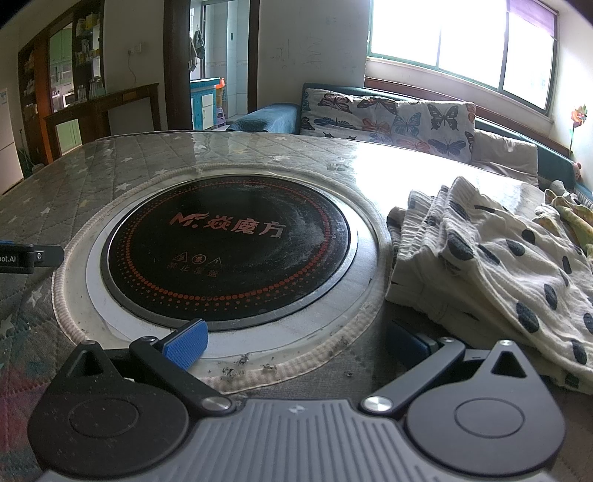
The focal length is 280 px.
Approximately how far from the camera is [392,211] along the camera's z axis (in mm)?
224

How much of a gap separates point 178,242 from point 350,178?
22.6 centimetres

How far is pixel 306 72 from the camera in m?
1.578

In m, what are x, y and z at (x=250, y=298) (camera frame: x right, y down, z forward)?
(-0.030, 0.026, 0.177)

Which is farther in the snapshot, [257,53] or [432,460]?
[257,53]

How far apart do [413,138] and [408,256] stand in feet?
5.334

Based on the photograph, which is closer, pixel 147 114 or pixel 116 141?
pixel 116 141

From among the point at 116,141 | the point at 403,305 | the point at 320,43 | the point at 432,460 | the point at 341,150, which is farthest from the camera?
the point at 320,43

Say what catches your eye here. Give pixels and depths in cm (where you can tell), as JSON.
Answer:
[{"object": "yellow-green patterned cloth", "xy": [567, 219]}, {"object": "butterfly-print cushion", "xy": [386, 119], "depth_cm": 144.7}, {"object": "round cooktop", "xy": [226, 248], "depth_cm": 21.6}]

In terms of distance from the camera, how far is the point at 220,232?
23.3cm

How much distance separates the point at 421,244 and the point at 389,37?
104.75 inches

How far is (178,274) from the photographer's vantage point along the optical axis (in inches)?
7.45

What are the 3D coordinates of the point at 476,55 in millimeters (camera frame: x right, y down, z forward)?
(1647, -1862, 1604)

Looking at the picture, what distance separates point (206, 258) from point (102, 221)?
0.486ft

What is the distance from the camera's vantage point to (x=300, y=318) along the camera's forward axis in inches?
6.55

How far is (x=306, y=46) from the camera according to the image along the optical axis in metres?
1.469

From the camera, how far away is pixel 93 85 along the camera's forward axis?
1510mm

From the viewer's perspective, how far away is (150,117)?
1897 mm
